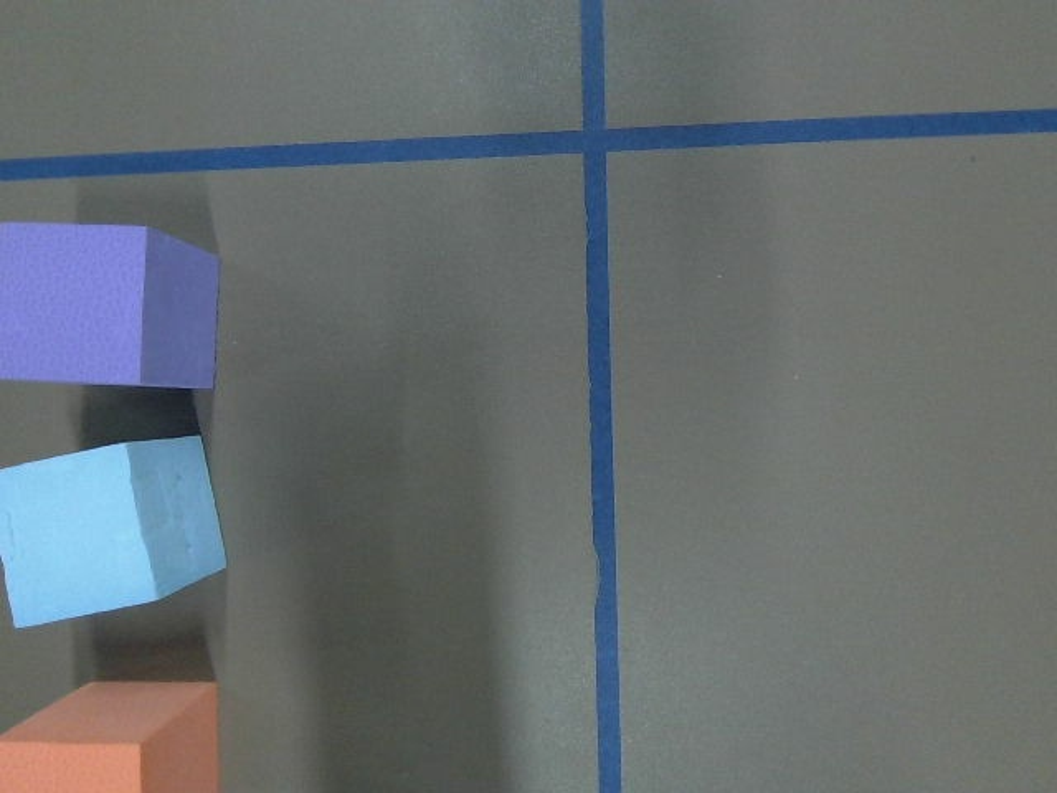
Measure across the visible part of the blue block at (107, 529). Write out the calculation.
True size ~ 6.1 cm
Opposite edges: (91, 451), (123, 606)
Apparent size = sqrt((123 - 91)**2 + (606 - 451)**2) = 158 px
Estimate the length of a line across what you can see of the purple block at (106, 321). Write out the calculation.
True size ~ 6.0 cm
Opposite edges: (104, 384), (110, 225)
Apparent size = sqrt((110 - 104)**2 + (384 - 225)**2) = 159 px
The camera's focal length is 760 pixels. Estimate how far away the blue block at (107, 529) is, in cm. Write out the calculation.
Depth = focal length * true size / apparent size = 760 * 6.1 / 158 = 29.3 cm
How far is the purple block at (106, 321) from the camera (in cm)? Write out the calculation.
Depth = focal length * true size / apparent size = 760 * 6.0 / 159 = 28.7 cm
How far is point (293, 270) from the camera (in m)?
0.347
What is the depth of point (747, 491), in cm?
33.5
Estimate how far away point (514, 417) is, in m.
0.341
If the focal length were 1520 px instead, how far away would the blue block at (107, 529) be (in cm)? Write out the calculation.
Depth = focal length * true size / apparent size = 1520 * 6.1 / 158 = 58.7 cm
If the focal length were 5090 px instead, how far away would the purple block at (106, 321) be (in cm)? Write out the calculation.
Depth = focal length * true size / apparent size = 5090 * 6.0 / 159 = 192.1 cm
